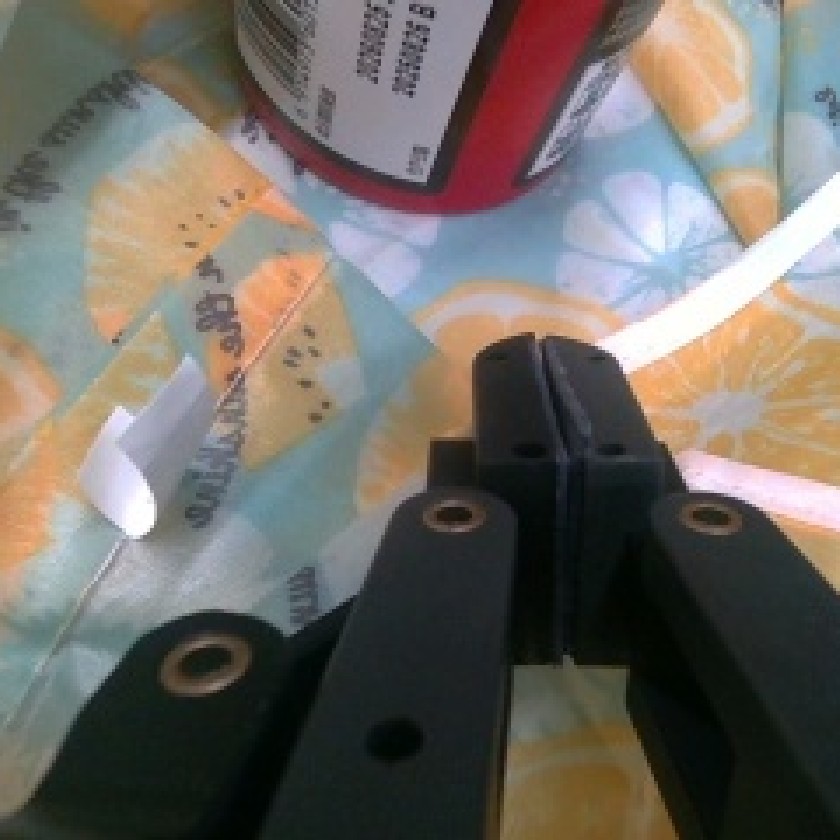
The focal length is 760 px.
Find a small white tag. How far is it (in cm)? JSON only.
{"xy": [141, 467], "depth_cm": 8.2}
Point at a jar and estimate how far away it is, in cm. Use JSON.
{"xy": [446, 85], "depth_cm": 10.1}
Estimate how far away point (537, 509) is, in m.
0.079
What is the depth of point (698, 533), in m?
0.072
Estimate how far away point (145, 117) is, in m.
0.099
